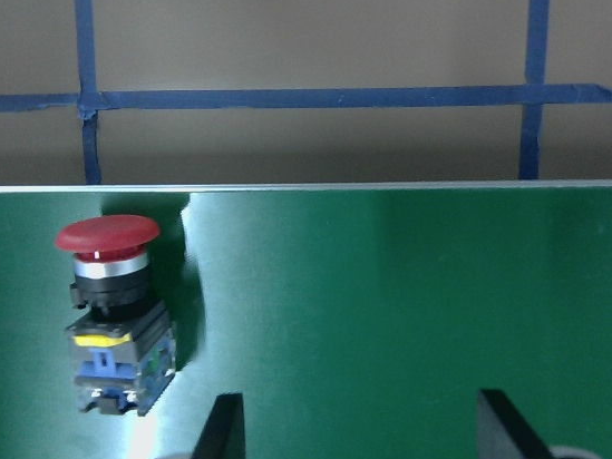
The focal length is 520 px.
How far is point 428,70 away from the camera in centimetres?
27.2

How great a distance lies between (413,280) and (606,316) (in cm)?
8.1

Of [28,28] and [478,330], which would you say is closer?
[478,330]

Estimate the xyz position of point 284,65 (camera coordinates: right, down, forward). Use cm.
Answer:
(-1.1, -8.9, 28.2)

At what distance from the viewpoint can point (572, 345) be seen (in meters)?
0.217

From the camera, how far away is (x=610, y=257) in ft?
0.685

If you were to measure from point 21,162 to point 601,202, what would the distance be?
0.308 metres

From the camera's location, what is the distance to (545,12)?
10.20 inches

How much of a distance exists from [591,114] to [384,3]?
4.80 inches

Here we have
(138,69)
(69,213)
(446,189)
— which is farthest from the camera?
(138,69)

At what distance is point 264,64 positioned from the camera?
28.3cm

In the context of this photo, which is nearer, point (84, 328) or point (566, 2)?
point (84, 328)

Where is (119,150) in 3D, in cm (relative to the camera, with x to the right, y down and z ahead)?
(-10.7, -4.5, 30.2)

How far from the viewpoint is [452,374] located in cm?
22.6

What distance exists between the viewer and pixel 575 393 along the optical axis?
0.219m

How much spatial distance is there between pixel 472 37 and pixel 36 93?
0.806ft

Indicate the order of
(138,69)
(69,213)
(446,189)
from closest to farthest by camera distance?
(446,189)
(69,213)
(138,69)

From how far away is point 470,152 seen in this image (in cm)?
27.6

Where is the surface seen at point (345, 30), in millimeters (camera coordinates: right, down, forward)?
(21, -106, 274)

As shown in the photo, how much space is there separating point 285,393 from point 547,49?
21.5 cm

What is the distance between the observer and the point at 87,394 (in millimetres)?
221

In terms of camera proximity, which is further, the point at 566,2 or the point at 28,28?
the point at 28,28

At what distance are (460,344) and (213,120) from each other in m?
0.177
